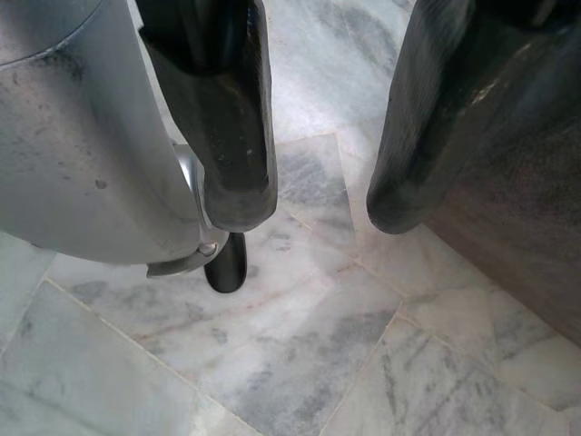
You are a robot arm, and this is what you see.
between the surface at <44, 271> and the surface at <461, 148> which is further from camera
the surface at <44, 271>
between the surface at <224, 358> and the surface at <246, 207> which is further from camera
the surface at <224, 358>
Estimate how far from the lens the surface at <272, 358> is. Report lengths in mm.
590 millimeters
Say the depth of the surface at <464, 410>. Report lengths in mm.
620 millimeters
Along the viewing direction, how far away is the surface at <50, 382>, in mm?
548 millimeters
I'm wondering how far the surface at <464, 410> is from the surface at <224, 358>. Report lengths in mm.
427 millimeters
